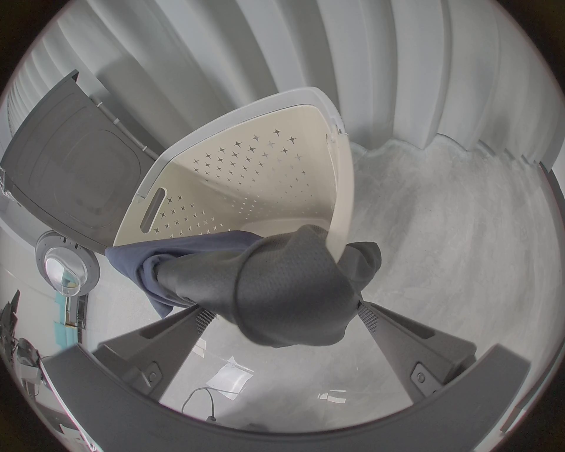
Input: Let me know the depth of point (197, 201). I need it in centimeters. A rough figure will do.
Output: 39 centimeters.
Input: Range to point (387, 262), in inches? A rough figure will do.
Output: 14 inches.
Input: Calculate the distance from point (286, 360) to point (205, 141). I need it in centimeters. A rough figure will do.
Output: 55 centimeters.
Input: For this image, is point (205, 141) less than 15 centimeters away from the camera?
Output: Nope.
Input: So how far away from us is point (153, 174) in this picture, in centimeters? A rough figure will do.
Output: 28 centimeters.
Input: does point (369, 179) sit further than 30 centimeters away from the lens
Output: Yep.
